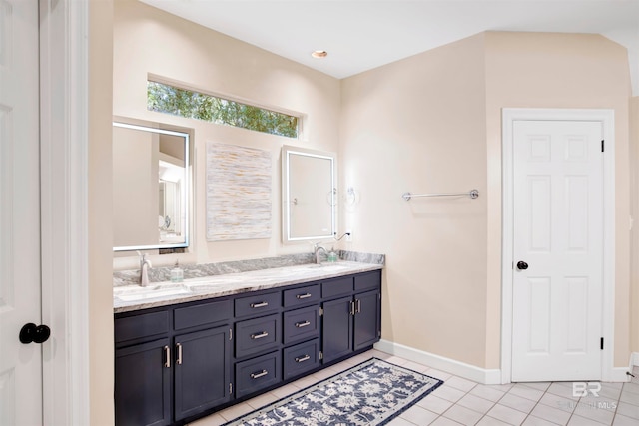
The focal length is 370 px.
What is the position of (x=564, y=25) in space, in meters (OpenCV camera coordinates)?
(1.82, -1.39, 2.72)

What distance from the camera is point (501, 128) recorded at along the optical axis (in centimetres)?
287

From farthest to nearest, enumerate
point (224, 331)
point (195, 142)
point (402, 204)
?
point (402, 204)
point (195, 142)
point (224, 331)

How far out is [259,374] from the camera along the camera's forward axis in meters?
2.53

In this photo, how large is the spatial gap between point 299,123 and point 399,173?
1104mm

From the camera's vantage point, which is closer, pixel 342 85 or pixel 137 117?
pixel 137 117

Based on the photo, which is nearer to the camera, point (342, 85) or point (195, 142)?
point (195, 142)

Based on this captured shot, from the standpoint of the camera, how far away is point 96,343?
138cm

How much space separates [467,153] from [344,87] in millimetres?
1569

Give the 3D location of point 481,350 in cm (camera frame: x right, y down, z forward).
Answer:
(127, 108, 288)

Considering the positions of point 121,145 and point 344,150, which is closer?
point 121,145

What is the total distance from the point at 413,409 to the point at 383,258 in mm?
1366

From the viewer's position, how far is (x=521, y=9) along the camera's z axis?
99.4 inches

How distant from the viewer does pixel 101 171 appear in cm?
138

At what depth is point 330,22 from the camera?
274 cm

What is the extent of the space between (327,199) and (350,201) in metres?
0.25

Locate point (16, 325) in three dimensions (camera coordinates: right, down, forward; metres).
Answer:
(-1.01, 0.38, 1.22)

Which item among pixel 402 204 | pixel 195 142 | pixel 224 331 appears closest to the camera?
pixel 224 331

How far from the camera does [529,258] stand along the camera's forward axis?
2879 millimetres

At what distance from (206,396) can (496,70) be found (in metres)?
3.12

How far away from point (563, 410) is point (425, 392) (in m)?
0.88

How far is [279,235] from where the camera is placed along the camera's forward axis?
3355 mm

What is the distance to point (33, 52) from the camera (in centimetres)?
128
